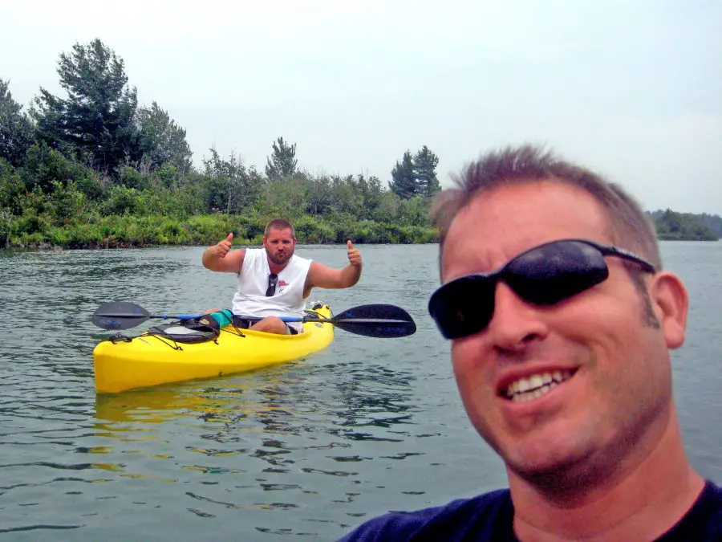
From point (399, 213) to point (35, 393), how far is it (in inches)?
2026

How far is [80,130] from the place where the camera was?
145 feet

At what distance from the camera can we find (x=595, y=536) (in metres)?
1.21

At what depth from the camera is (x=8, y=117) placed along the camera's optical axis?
41281 mm

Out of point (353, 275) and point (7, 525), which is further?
point (353, 275)

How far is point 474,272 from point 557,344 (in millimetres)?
229

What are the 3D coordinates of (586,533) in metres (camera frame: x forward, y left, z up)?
(1.22, -0.38, -0.45)

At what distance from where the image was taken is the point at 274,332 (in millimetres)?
7684

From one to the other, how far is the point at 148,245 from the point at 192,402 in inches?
1175

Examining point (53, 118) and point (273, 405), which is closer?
point (273, 405)

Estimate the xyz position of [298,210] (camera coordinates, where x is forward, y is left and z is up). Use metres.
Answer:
(50.91, 4.44, 4.30)

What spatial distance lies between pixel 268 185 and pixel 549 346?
176ft

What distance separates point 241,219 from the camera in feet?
139

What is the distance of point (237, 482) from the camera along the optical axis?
4230 millimetres

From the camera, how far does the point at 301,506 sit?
12.9 feet

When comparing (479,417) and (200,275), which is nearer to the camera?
(479,417)

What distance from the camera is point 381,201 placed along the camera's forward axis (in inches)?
2261

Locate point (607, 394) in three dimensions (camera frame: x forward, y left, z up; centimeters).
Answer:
(118, -41, -20)

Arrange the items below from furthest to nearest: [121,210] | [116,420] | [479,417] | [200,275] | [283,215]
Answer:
1. [283,215]
2. [121,210]
3. [200,275]
4. [116,420]
5. [479,417]

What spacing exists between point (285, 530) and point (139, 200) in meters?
37.7

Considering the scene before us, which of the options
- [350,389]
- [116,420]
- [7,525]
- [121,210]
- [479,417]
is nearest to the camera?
[479,417]

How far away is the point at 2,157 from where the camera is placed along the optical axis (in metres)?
39.7

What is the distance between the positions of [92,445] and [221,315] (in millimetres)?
2575
